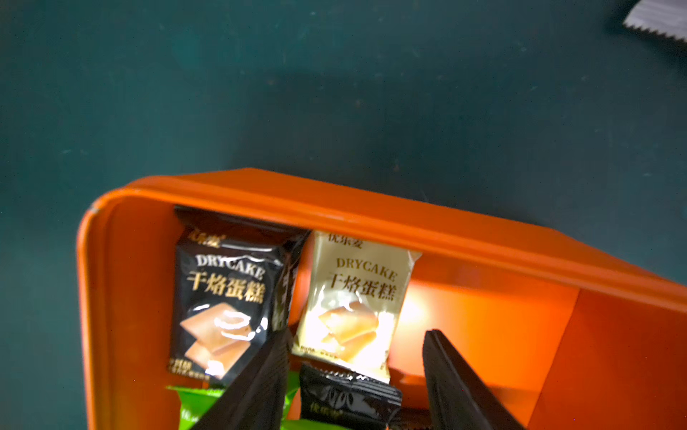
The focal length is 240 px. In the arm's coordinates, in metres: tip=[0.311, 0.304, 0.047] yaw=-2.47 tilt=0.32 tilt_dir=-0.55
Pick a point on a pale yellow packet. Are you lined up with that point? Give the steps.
Pale yellow packet: at (356, 297)
Spot straight below the gripper: (351, 323)
Error right in the image ≈ 0.002 m
Error up in the image ≈ 0.012 m
Image right, in the arm's axes = (cos(yaw), sin(yaw)) = (cos(-2.47), sin(-2.47)) = (-0.783, -0.622)
Image up, in the arm's axes = (-sin(yaw), cos(yaw)) = (0.622, -0.783)
Move = error right * image right + error up * image up = 0.002 * (-0.783, -0.622) + 0.012 * (0.622, -0.783) = (0.006, -0.011) m
Target = tip + move = (0.311, 0.304) + (0.006, -0.011) = (0.317, 0.293) m
Length of the move = sqrt(0.006^2 + (-0.011)^2) = 0.013 m
Lined up (within 0.02 m)? 0.013 < 0.02, so yes
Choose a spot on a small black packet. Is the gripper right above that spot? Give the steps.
Small black packet: at (346, 398)
Spot straight below the gripper: (351, 323)
Error right in the image ≈ -0.002 m
Error up in the image ≈ -0.038 m
Image right, in the arm's axes = (cos(yaw), sin(yaw)) = (cos(-2.47), sin(-2.47)) = (-0.783, -0.622)
Image up, in the arm's axes = (-sin(yaw), cos(yaw)) = (0.622, -0.783)
Move = error right * image right + error up * image up = -0.002 * (-0.783, -0.622) + (-0.038) * (0.622, -0.783) = (-0.022, 0.031) m
Target = tip + move = (0.311, 0.304) + (-0.022, 0.031) = (0.289, 0.335) m
Length of the move = sqrt((-0.022)^2 + 0.031^2) = 0.038 m
Lined up (within 0.02 m)? 0.038 >= 0.02, so no
